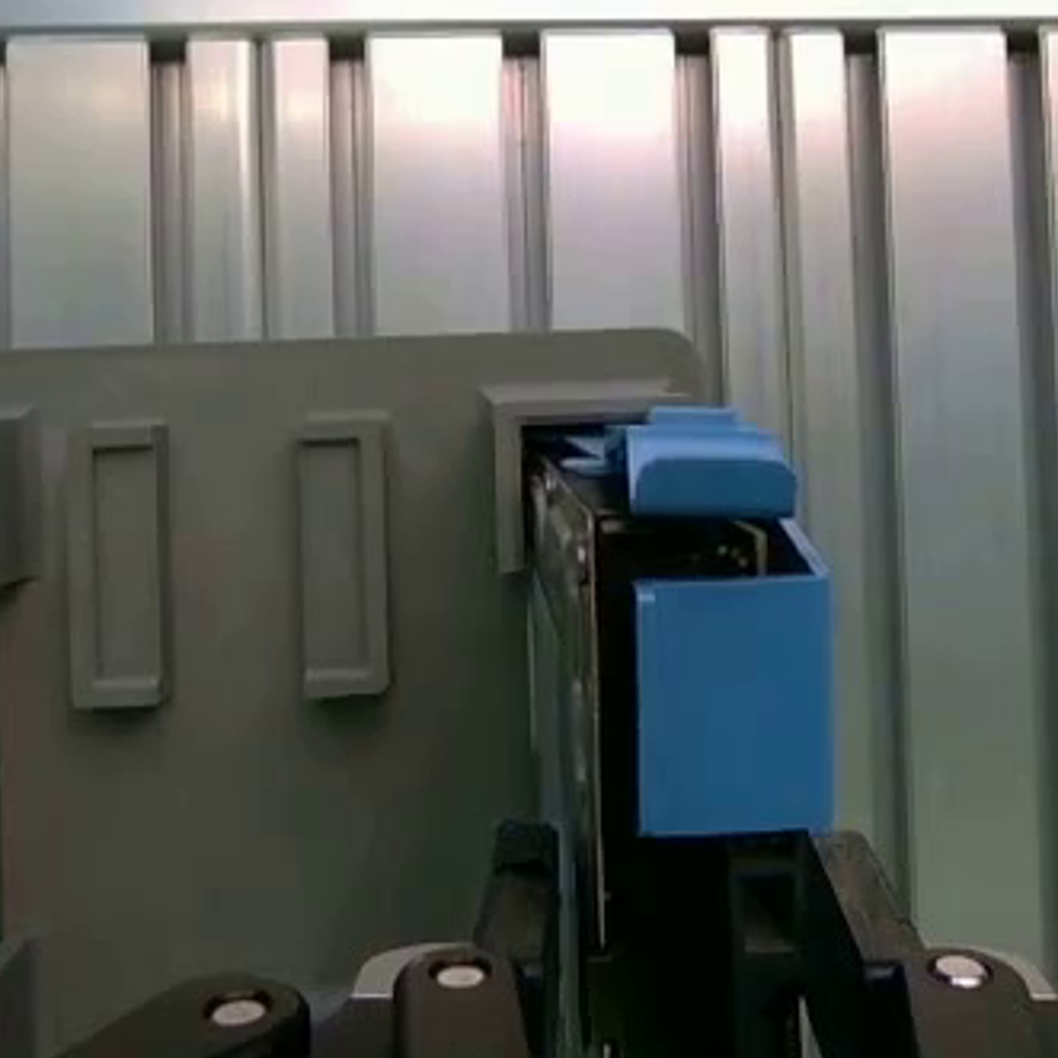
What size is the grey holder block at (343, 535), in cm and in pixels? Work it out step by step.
True size ≈ 5.8 cm
Endpoints: (343, 413), (343, 695)
Size in pixels = 695 - 413 = 282 px
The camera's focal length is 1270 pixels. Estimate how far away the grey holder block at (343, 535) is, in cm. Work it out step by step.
Distance from the camera = focal length × true size / size in pixels = 1270 × 5.8 / 282 = 26.1 cm
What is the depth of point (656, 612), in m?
0.124
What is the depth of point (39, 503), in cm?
26.0
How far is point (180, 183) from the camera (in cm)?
27.9
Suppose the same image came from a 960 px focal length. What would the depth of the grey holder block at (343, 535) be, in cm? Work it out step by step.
Distance from the camera = focal length × true size / size in pixels = 960 × 5.8 / 282 = 19.7 cm
